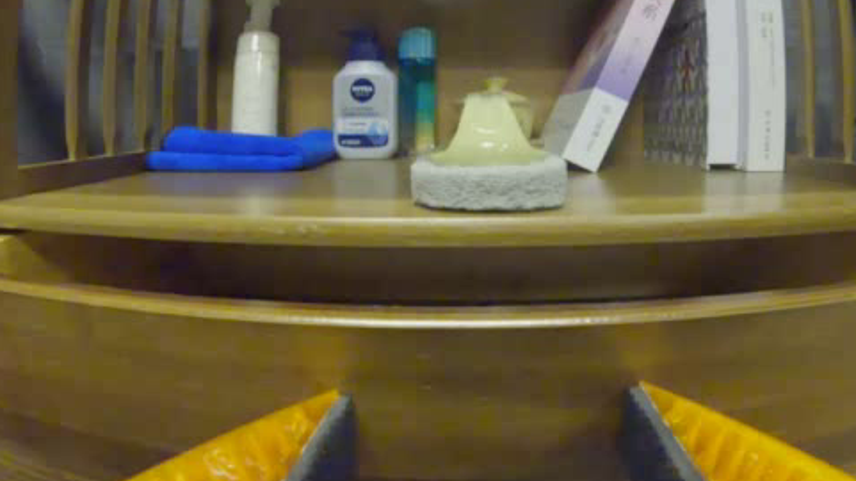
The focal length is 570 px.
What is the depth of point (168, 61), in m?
0.457
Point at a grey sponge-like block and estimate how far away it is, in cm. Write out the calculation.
Location: (445, 186)
Edge pixels: (411, 184), (564, 182)
Size in pixels = √((564 − 411)² + (184 − 182)²) = 153 px
Real size ≈ 7.0 cm
Distance from the camera = focal length × real size ÷ size in pixels = 570 × 7.0 ÷ 153 = 26.1 cm
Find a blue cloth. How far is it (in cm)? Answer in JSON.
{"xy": [200, 150], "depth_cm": 42.2}
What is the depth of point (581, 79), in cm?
48.1
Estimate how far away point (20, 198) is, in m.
0.248
